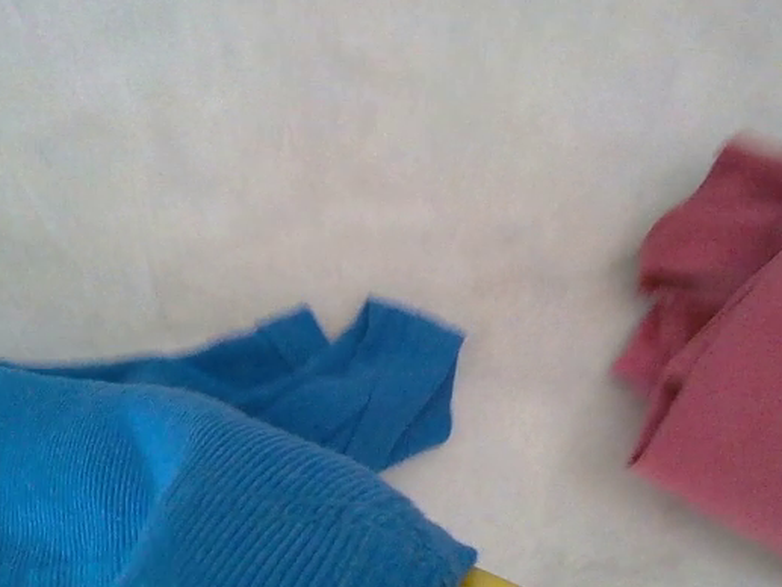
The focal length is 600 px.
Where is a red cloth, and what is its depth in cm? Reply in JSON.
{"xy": [752, 356], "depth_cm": 23.1}
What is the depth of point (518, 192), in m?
0.31
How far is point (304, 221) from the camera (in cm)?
29.1
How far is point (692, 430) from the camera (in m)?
0.23
